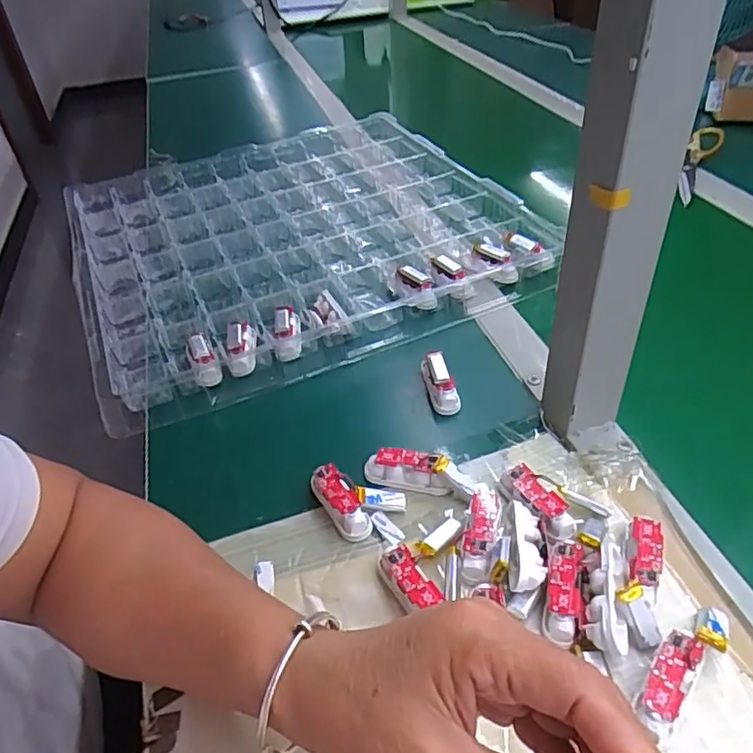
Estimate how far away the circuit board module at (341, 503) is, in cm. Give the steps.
Opposite edges: (319, 466), (366, 540)
Real size ≈ 5.8 cm
Apparent size = sqrt((366 - 319)^2 + (540 - 466)^2) = 88 px
Focal length ≈ 590 px
Distance = focal length * real size / apparent size = 590 * 5.8 / 88 = 38.9 cm
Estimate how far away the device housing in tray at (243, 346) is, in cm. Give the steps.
Opposite edges: (242, 321), (240, 377)
Real size ≈ 5.0 cm
Apparent size = sqrt((242 - 240)^2 + (377 - 321)^2) = 56 px
Distance = focal length * real size / apparent size = 590 * 5.0 / 56 = 52.7 cm
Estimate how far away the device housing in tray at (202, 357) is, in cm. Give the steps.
Opposite edges: (194, 334), (212, 387)
Real size ≈ 4.8 cm
Apparent size = sqrt((212 - 194)^2 + (387 - 334)^2) = 56 px
Distance = focal length * real size / apparent size = 590 * 4.8 / 56 = 50.6 cm
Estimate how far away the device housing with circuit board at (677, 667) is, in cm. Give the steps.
Opposite edges: (717, 609), (644, 721)
Real size ≈ 6.8 cm
Apparent size = sqrt((717 - 644)^2 + (721 - 609)^2) = 134 px
Distance = focal length * real size / apparent size = 590 * 6.8 / 134 = 29.9 cm
